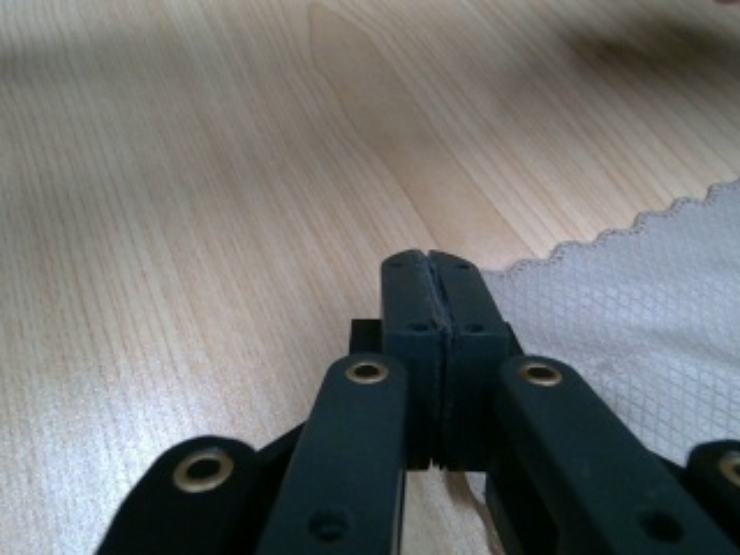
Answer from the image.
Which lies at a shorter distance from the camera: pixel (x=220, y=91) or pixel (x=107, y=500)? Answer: Pixel (x=107, y=500).
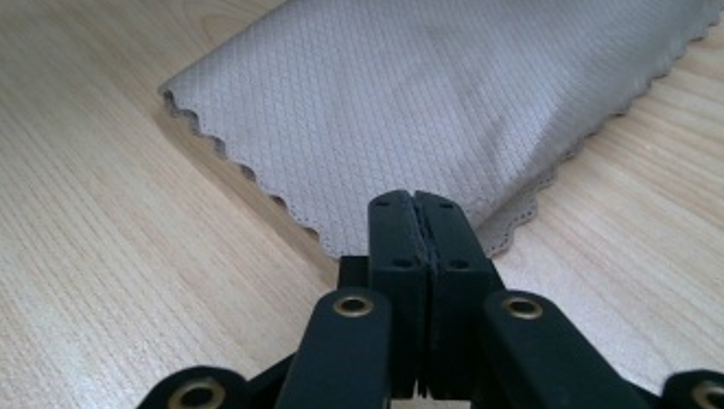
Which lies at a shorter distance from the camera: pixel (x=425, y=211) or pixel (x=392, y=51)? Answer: Pixel (x=425, y=211).
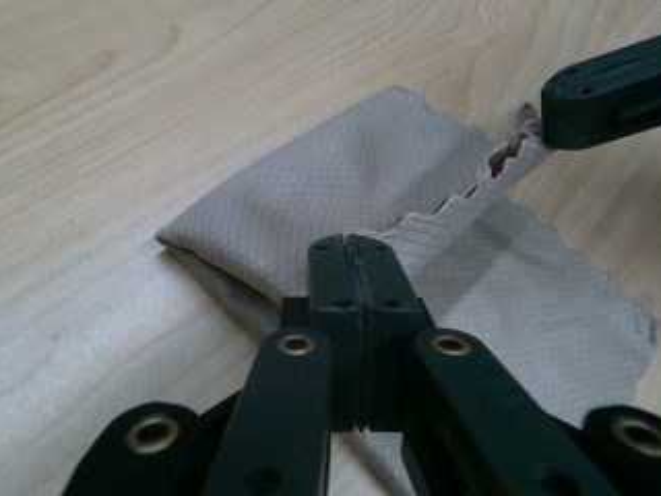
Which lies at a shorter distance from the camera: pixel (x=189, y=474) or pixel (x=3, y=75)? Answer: Pixel (x=189, y=474).
